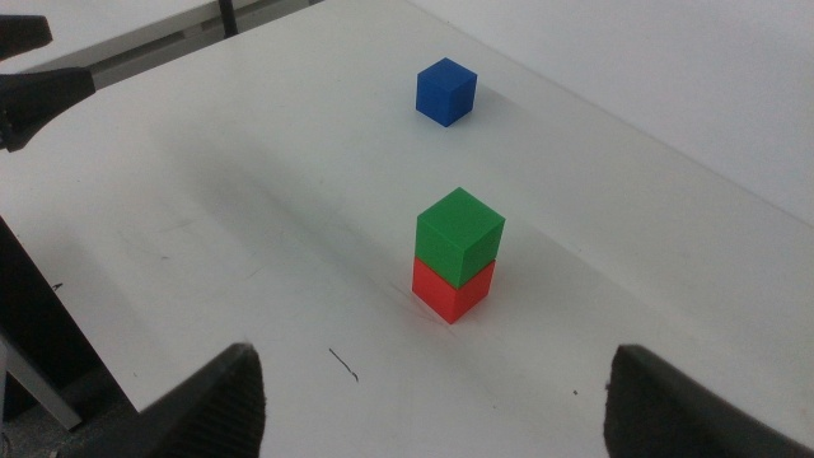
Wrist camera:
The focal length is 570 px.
Determine if the end effector, advanced 20 in along its pointing direction, would still be short of the green cube.
(A) No
(B) Yes
Answer: A
